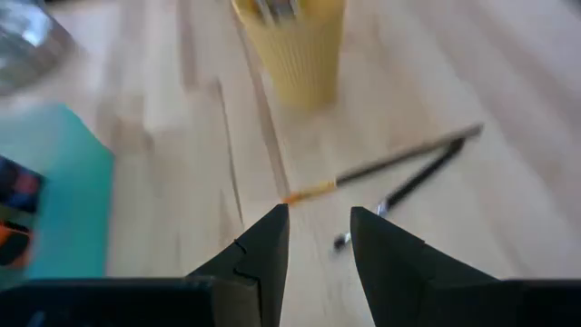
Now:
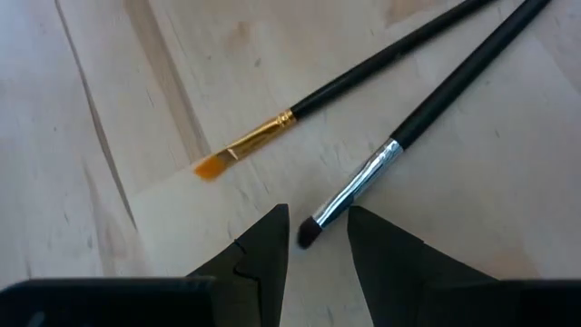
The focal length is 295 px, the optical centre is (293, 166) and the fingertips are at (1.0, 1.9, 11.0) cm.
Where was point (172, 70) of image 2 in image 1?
[278, 150]
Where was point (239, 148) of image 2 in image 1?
[306, 192]
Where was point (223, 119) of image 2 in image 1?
[300, 178]
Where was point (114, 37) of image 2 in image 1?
[251, 132]
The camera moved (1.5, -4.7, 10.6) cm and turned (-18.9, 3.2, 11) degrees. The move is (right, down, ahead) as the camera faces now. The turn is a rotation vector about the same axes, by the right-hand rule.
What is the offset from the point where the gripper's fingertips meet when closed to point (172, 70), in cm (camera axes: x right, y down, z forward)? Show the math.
In image 1: (278, 150)
Lens distortion: small
Without the rotation = (278, 150) rotated by (18.9, -3.2, -11) degrees = (247, 52)
Disparity in x = 247 − 172 = 75 px
Pixels from centre = 247 − 293 = -46 px
Depth = (focal length × move right − pixels from centre × move ahead) ÷ disparity = (295 × 1.5 − (-46) × 10.6) ÷ 75 = (442.5 − (-487.6)) ÷ 75 = 930.1 ÷ 75 = 12.4 cm
Right of the camera = (x − centre x) × depth ÷ focal length = (172 − 293) × 12.4 ÷ 295 = -5.1 cm
Down from the camera = (y − centre y) × depth ÷ focal length = (70 − 166) × 12.4 ÷ 295 = -4.0 cm
Offset = (right, down, depth) − fingertips = (-5.1, -4.0, 12.4) − (1.0, 1.9, 11.0) = (-6.1, -5.9, 1.4) cm
Would the fingertips close on that exact spot? no
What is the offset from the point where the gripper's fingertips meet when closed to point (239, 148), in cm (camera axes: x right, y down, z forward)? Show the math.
In image 1: (306, 192)
Lens distortion: small
Without the rotation = (306, 192) rotated by (18.9, -3.2, -11) degrees = (285, 92)
Disparity in y = 92 − 148 = -56 px
Pixels from centre = 92 − 166 = -74 px
Depth = (focal length × move down − pixels from centre × move ahead) ÷ disparity = (295 × (-4.7) − (-74) × 10.6) ÷ (-56) = (-1386.5 − (-784.4)) ÷ (-56) = -602.1 ÷ (-56) = 10.8 cm
Right of the camera = (x − centre x) × depth ÷ focal length = (239 − 293) × 10.8 ÷ 295 = -2.0 cm
Down from the camera = (y − centre y) × depth ÷ focal length = (148 − 166) × 10.8 ÷ 295 = -0.7 cm
Offset = (right, down, depth) − fingertips = (-2.0, -0.7, 10.8) − (1.0, 1.9, 11.0) = (-3.0, -2.6, -0.2) cm
Would the fingertips close on that exact spot? no
